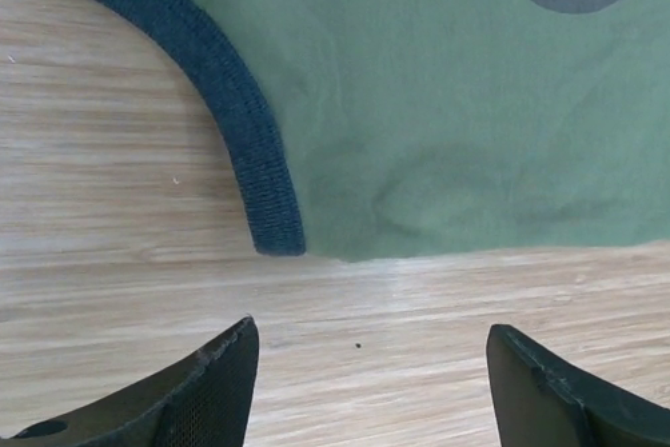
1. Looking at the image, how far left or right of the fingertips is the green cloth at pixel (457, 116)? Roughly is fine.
right: 31 mm
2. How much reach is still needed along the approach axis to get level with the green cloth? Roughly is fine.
95 mm
